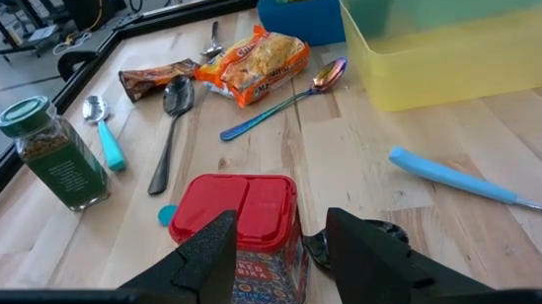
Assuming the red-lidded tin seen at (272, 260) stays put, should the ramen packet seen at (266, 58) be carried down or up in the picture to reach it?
down

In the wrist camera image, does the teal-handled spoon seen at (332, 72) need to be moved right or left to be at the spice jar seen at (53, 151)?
left

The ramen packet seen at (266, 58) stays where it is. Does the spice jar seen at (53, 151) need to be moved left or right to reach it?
right

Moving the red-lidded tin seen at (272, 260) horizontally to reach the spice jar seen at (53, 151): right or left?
left

